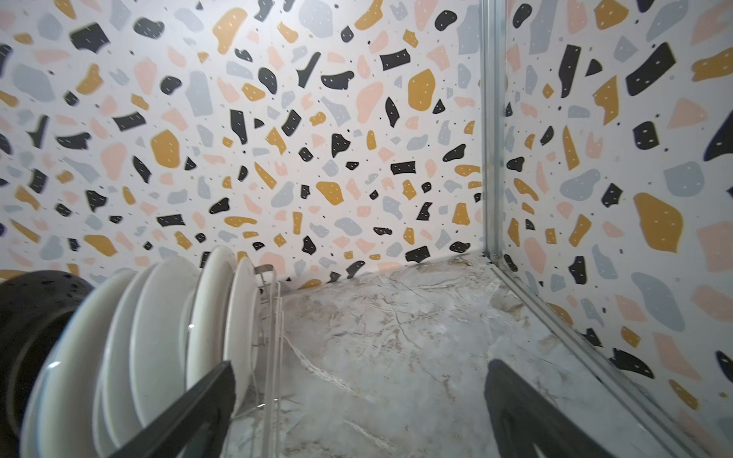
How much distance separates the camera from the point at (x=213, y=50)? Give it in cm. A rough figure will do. 45
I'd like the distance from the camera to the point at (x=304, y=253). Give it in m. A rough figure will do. 0.59
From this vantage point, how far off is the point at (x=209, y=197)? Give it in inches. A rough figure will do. 21
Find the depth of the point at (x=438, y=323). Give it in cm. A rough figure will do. 41
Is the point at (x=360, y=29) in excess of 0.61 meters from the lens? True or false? false
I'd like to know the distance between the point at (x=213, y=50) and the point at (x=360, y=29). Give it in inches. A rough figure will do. 10
